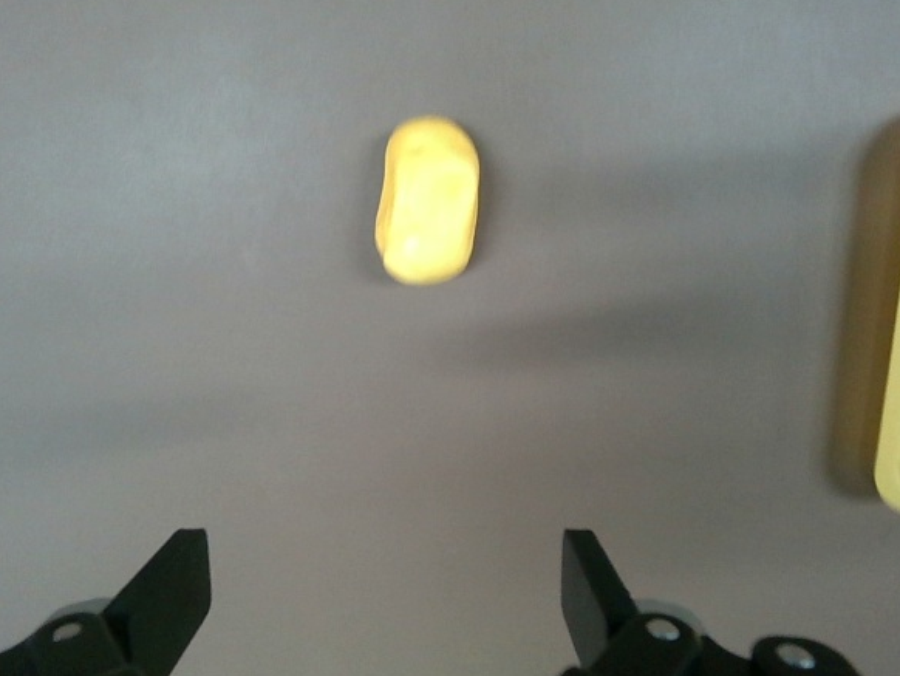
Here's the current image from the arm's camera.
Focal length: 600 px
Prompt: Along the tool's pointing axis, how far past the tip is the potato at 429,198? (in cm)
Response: 17.1 cm

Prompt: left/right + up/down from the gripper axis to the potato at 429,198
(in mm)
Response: Right: 13 mm, up: 125 mm

